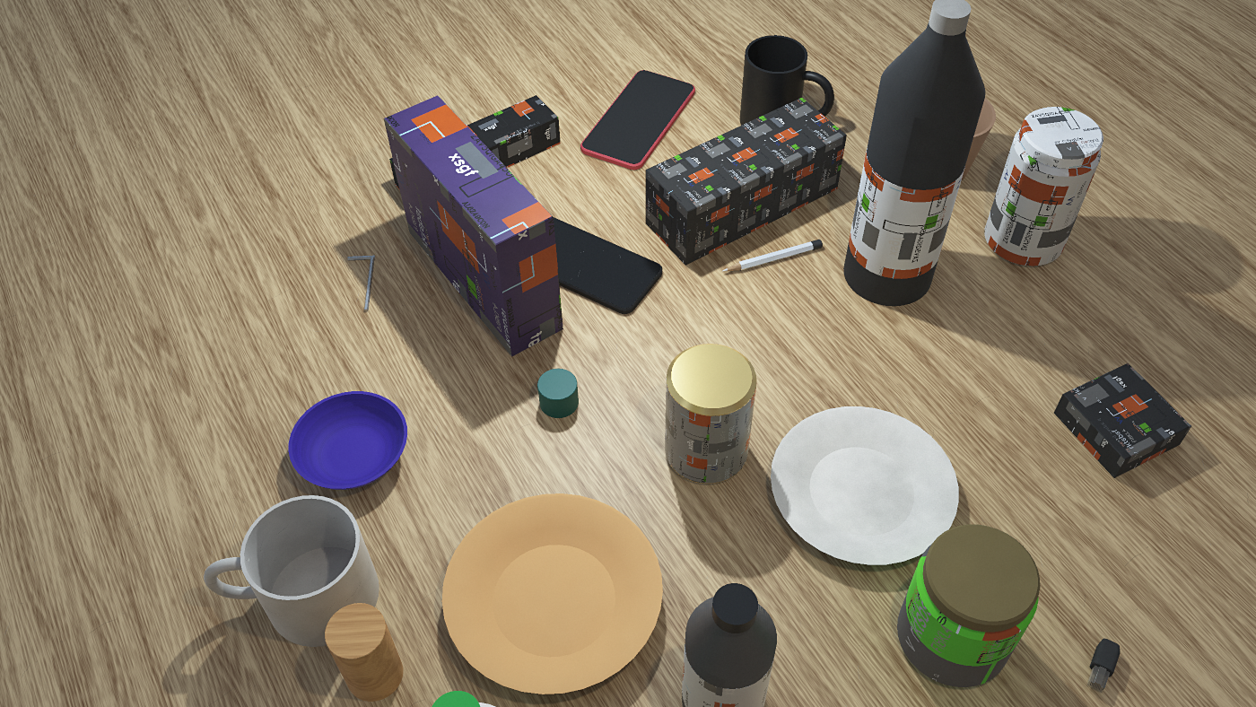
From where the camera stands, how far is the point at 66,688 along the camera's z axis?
89.3 centimetres

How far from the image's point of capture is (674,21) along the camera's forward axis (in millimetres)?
1421

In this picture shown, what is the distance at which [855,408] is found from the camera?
1028mm

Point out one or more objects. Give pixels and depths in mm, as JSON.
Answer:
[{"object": "jar", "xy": [968, 605], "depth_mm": 809}, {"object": "phone", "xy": [602, 269], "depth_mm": 1151}]

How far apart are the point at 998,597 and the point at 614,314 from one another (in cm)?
46.7

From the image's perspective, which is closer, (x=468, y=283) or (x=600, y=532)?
(x=600, y=532)

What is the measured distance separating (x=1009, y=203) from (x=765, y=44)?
32.6 cm

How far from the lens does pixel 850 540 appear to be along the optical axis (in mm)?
955

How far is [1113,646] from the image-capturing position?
2.920ft

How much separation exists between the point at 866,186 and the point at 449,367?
422 mm

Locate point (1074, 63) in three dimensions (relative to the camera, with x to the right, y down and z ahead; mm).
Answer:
(529, -344, 1361)

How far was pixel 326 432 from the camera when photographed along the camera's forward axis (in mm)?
1033

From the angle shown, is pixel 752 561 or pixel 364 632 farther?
pixel 752 561

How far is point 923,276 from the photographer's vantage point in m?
1.104

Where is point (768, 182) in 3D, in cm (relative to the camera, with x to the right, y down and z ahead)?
(14.1, -17.1, 114.9)

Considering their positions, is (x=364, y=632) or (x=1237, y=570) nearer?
(x=364, y=632)

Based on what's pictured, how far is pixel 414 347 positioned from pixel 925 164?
499mm

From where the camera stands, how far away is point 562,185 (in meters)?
1.241
